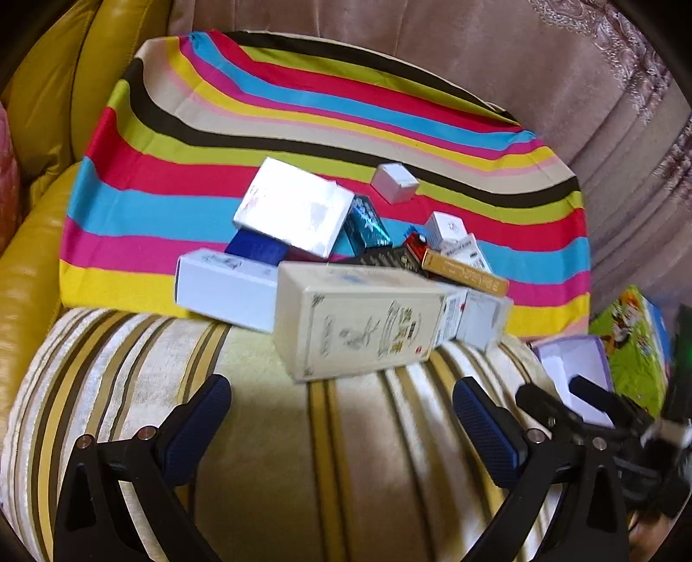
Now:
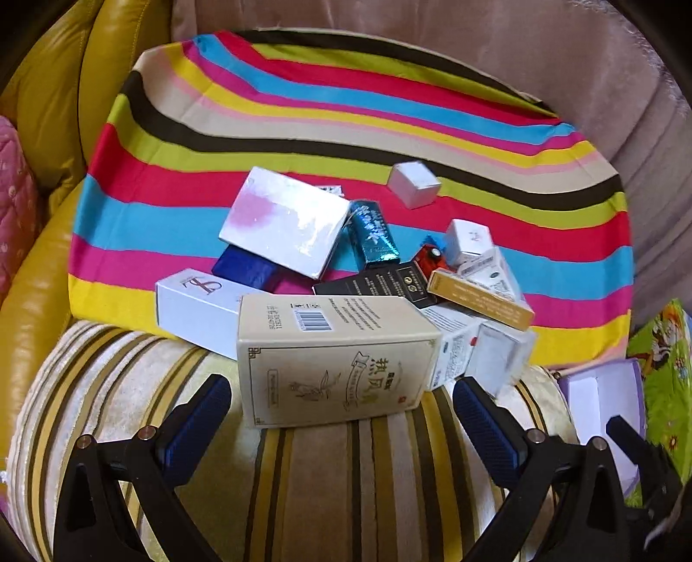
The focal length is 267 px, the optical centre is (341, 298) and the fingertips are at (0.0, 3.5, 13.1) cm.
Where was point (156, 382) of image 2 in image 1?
[187, 352]
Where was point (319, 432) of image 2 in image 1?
[355, 381]
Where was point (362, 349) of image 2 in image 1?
[396, 298]
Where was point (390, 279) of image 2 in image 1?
[390, 259]
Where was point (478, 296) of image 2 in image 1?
[463, 270]
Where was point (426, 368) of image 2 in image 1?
[436, 321]
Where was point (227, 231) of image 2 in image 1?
[243, 213]
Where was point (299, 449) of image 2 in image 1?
[343, 397]
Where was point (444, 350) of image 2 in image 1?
[444, 311]
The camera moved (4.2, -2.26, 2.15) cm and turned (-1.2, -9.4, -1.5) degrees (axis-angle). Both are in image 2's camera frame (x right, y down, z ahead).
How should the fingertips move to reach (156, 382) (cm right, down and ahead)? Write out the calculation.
Match in image 1: (187, 352)
Lens distortion: too large to triangulate
Depth by eye: about 12.2 cm
Right of the camera: about -10.7 cm
Down from the camera: about 4.9 cm
Offset = (right, down, depth) - fingertips = (-10.7, 4.9, 12.2) - (0.0, 3.5, 13.1) = (-10.7, 1.4, -0.9) cm
Between the fingers? no
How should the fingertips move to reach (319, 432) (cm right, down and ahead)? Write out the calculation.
Match in image 1: (355, 381)
Lens distortion: small
With the camera's turn undone = (355, 381) rotated by (1.2, 9.4, 1.5) degrees = (397, 378)
Parallax in x = 397 - 319 = 78 px
Pixels from centre = 397 - 341 = 56 px
Depth = (focal length * move right - pixels from centre * move ahead) / parallax = (267 * 4.2 - 56 * 2.15) / 78 = (1121.4 - 120.4) / 78 = 1001 / 78 = 12.8 cm
Right of the camera: about -1.1 cm
Down from the camera: about 7.1 cm
Offset = (right, down, depth) - fingertips = (-1.1, 7.1, 12.8) - (0.0, 3.5, 13.1) = (-1.1, 3.6, -0.3) cm
Between the fingers? no
